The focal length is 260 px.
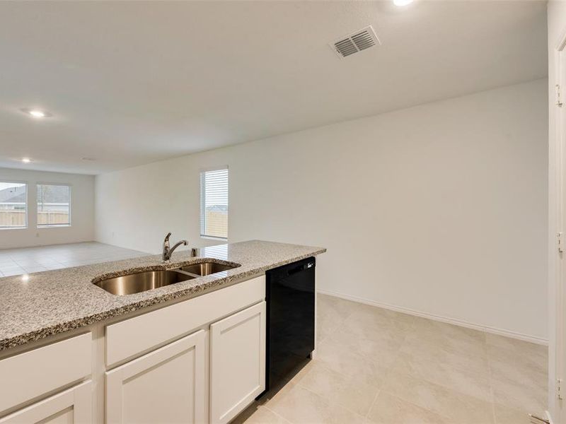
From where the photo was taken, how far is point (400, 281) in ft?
11.1

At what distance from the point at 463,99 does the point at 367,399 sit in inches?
126

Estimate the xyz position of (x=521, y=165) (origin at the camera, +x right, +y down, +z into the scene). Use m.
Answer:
(2.41, -0.47, 2.73)

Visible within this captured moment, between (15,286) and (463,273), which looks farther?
(463,273)

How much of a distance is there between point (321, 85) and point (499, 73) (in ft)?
5.43

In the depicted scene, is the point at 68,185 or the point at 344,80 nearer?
the point at 344,80

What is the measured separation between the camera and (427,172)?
3214 mm

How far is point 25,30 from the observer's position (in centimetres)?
177

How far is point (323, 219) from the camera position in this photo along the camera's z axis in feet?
13.2

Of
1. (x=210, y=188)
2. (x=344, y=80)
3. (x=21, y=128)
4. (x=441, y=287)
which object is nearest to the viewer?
(x=344, y=80)

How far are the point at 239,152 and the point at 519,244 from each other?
432cm

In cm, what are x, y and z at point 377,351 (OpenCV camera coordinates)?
(87, 130, 245)

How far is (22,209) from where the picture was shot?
26.3 feet

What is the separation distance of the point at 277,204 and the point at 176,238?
3.36 m

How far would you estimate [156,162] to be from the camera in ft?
22.9

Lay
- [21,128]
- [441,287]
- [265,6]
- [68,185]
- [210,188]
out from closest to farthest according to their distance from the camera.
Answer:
[265,6], [441,287], [21,128], [210,188], [68,185]

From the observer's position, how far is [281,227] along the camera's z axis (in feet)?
14.8

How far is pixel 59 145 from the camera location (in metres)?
4.96

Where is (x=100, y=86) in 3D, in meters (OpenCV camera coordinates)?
(-1.91, -1.31, 2.64)

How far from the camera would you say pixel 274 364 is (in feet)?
5.88

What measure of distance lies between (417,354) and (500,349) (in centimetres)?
84

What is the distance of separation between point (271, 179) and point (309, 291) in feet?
9.14
